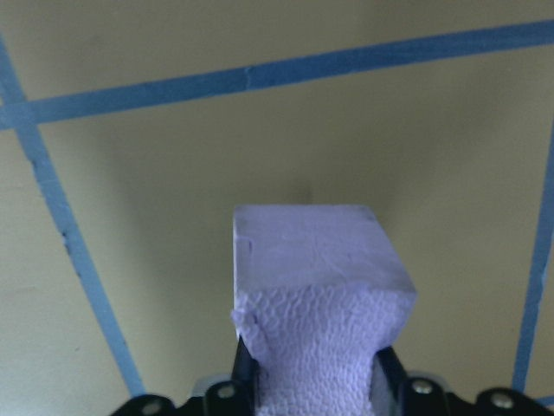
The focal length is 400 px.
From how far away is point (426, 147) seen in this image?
0.19m

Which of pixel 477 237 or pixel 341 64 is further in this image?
pixel 477 237

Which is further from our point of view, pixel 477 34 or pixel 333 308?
pixel 477 34

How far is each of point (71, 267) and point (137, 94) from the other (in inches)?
3.78

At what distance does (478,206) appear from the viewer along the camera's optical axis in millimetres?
202

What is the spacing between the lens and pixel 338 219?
0.511 ft

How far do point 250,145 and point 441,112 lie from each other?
87 mm

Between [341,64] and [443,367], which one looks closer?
[341,64]

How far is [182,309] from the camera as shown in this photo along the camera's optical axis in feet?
0.71

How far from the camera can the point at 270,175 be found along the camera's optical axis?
18.7 centimetres

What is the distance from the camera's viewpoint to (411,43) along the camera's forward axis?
166 millimetres

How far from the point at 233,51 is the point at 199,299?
127mm

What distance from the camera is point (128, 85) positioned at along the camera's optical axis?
0.544 feet

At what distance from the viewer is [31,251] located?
0.642 ft

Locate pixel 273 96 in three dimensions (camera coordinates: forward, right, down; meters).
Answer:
(0.172, -0.004, -0.047)

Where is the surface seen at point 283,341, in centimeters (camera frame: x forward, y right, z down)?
(12.4, 0.1, 4.2)

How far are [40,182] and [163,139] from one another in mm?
60

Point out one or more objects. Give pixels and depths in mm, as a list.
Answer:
- lavender block (318, 289): 118 mm
